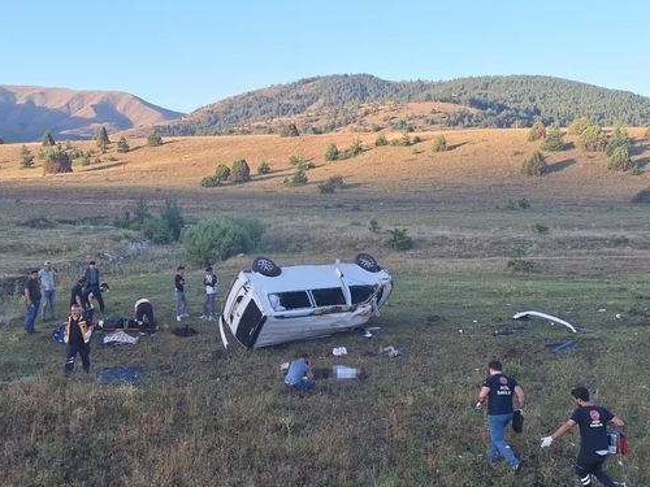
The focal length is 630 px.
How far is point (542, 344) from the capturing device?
48.1ft

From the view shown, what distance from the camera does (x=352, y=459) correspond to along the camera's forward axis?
28.4 ft

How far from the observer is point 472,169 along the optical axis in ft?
252

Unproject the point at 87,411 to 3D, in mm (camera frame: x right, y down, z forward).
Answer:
(-3692, 2611, 9899)

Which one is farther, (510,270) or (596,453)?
(510,270)

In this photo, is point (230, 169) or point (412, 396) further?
point (230, 169)

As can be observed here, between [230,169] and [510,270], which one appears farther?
[230,169]

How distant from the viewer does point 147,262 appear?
104ft

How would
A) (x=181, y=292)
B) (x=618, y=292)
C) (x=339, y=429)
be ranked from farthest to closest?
(x=618, y=292)
(x=181, y=292)
(x=339, y=429)

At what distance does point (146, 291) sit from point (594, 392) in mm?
15908

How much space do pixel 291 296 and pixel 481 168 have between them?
6617 centimetres

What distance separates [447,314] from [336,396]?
24.7 ft

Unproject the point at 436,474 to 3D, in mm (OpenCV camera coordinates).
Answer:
(1464, 3047, 8287)

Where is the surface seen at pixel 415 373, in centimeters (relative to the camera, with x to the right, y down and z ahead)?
(183, 264, 1276)

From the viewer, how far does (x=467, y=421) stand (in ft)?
32.8

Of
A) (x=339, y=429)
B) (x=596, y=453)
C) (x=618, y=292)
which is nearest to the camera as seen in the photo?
(x=596, y=453)

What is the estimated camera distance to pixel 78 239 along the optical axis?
36.9 m

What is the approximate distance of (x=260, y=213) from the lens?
50980 mm

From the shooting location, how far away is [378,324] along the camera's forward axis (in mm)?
17132

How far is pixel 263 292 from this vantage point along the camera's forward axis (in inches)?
571

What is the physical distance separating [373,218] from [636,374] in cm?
3613

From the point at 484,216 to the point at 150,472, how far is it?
43.7 metres

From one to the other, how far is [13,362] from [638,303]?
17.2 meters
